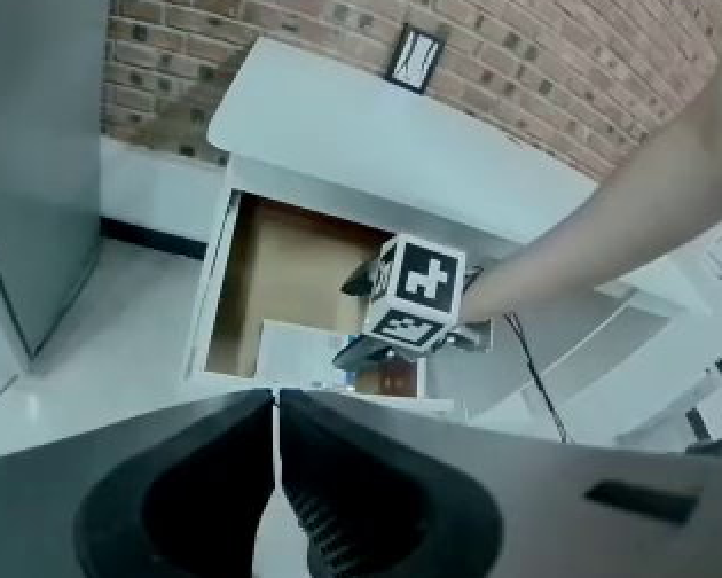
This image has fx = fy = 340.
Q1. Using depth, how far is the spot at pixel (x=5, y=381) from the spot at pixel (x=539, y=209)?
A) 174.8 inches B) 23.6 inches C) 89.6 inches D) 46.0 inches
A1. D

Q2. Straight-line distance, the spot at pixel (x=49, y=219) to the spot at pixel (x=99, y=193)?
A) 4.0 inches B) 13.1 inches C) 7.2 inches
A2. B

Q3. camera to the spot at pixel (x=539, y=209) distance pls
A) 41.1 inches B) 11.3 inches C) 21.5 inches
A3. C

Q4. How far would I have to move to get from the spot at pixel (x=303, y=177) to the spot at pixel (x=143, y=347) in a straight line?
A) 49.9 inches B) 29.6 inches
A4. B

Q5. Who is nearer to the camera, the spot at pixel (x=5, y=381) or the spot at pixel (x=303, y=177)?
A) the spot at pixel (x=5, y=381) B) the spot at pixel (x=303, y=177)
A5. B

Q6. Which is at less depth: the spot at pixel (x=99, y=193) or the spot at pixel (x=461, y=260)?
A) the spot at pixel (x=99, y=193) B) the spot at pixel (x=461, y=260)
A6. B

